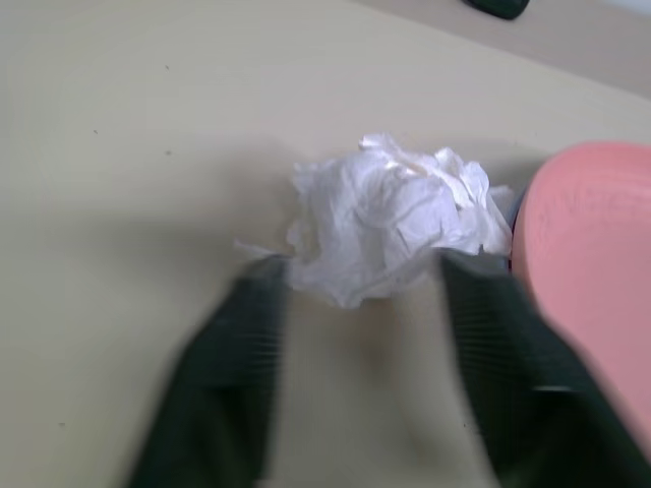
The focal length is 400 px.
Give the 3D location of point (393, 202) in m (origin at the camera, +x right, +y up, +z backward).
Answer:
(0.018, 0.011, -0.106)

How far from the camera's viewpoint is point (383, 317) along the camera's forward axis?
120mm

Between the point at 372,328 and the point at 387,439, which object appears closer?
the point at 387,439

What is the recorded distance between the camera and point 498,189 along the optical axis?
0.166m

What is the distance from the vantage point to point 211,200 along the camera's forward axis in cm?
14.0

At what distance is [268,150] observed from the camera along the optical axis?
16.1cm

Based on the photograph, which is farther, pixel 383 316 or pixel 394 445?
pixel 383 316

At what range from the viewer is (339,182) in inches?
4.41

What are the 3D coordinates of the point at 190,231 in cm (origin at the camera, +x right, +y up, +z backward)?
(-4.3, 0.4, -13.0)

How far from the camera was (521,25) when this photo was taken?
0.315m

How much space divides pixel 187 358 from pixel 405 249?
0.195ft

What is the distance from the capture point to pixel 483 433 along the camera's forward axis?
0.075m

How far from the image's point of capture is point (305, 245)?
4.73 inches

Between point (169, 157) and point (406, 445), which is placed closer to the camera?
point (406, 445)

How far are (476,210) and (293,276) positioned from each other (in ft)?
0.195

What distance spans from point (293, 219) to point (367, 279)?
4.6 centimetres

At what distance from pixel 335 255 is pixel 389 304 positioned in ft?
0.089

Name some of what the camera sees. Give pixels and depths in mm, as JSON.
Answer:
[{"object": "crumpled white paper ball", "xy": [393, 229], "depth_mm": 103}]
